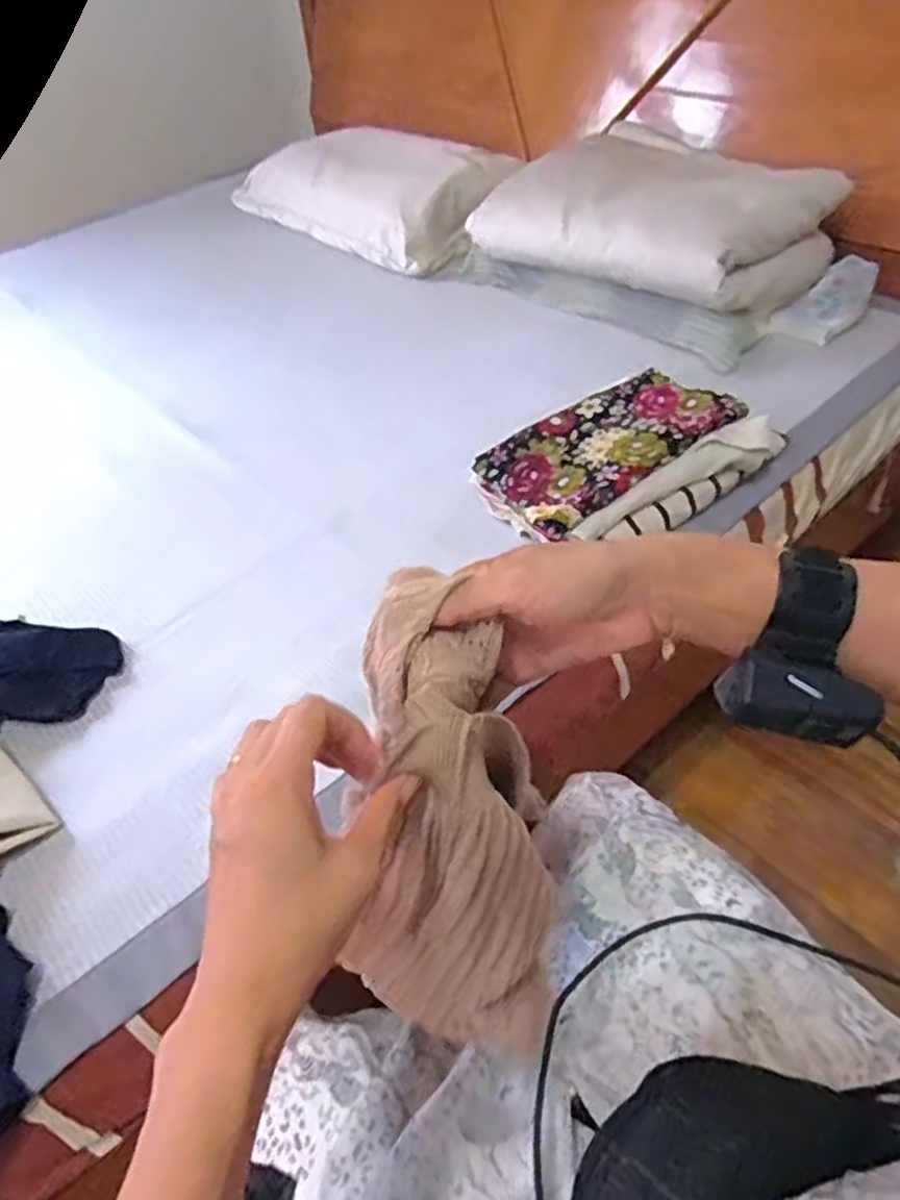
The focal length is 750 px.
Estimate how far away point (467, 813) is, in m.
0.40
